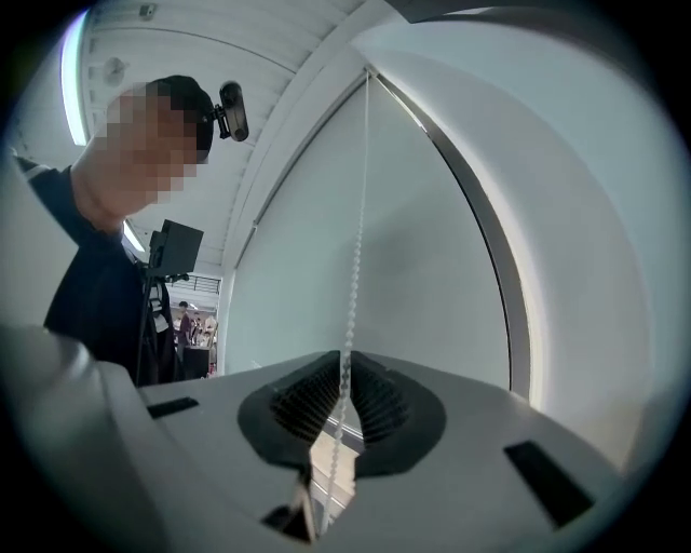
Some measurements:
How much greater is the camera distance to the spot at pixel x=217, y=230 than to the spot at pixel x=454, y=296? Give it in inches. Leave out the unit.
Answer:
76
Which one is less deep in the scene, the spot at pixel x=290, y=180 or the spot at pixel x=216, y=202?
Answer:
spot at pixel x=290, y=180
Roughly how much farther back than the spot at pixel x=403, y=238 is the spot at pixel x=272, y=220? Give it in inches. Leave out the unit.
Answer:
32
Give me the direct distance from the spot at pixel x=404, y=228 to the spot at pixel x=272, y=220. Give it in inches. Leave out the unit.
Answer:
42
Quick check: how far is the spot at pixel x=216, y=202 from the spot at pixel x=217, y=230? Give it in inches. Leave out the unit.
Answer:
28
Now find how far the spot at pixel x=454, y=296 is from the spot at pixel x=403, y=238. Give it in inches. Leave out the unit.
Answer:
6
